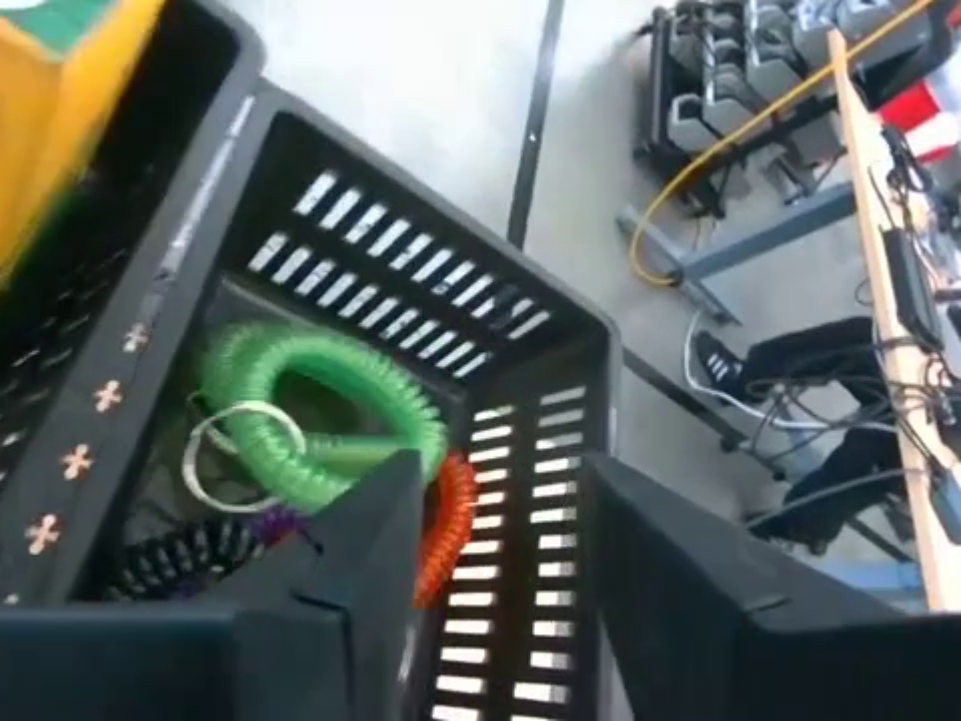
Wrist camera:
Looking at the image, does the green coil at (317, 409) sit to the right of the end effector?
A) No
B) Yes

A)

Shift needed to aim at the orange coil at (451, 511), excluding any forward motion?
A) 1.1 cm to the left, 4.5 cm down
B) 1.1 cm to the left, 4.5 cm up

A)

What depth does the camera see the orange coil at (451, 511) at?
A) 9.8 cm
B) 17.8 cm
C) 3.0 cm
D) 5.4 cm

B)

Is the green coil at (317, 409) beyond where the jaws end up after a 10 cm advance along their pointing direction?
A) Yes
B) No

B)

